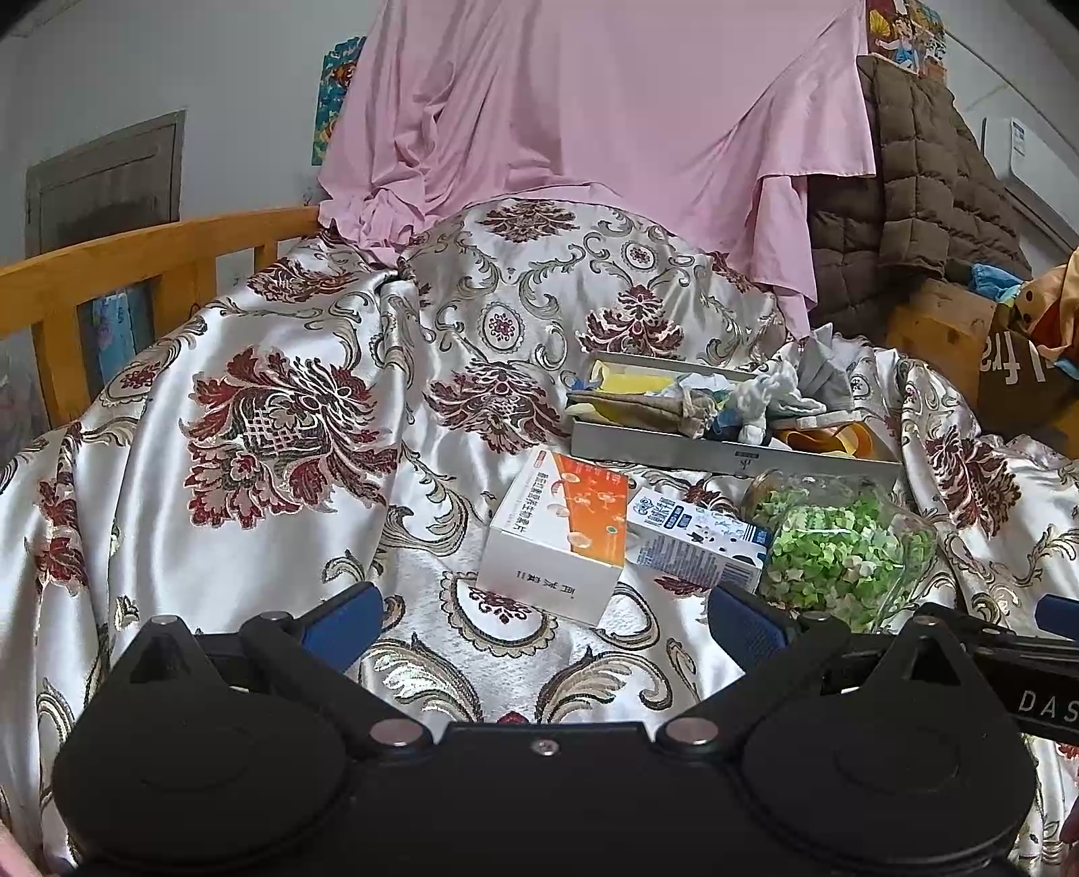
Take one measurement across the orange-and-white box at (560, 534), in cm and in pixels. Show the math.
Actual size ≈ 7.8 cm
Opposite edges: (496, 512), (624, 556)
Size in pixels = √((624 − 496)² + (556 − 512)²) = 135 px
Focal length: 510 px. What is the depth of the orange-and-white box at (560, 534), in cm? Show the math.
Depth = focal length × actual size / size in pixels = 510 × 7.8 / 135 = 29.5 cm
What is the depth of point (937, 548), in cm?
35.5
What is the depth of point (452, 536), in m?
0.328
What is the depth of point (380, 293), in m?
0.558
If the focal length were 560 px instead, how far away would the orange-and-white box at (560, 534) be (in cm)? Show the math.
Depth = focal length × actual size / size in pixels = 560 × 7.8 / 135 = 32.4 cm
